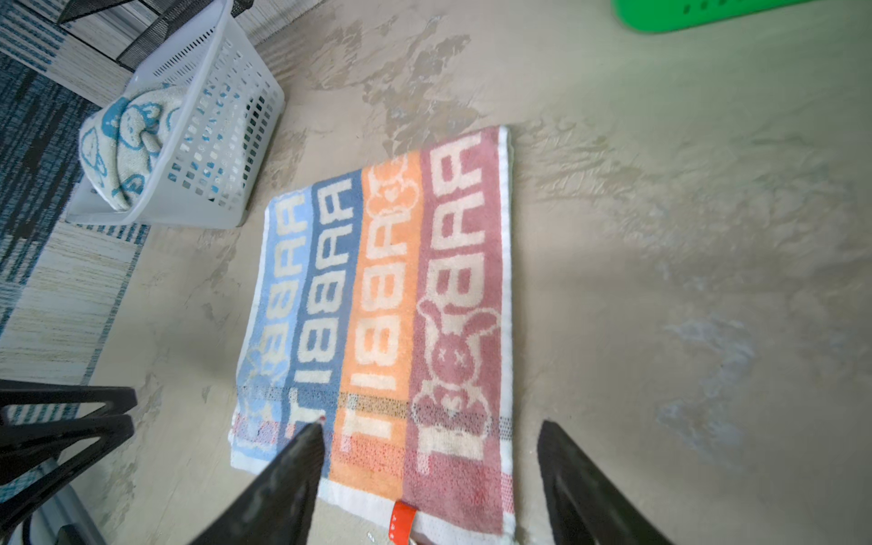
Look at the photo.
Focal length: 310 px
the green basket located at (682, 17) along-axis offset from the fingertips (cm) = 15.3
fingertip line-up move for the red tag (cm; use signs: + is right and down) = [-1.4, 11.4]
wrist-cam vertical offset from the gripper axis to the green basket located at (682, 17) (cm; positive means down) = -12.8
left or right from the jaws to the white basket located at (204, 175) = left
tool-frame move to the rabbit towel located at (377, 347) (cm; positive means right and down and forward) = [-3.8, 6.5, 11.9]
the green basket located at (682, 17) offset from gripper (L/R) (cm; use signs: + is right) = 14.6
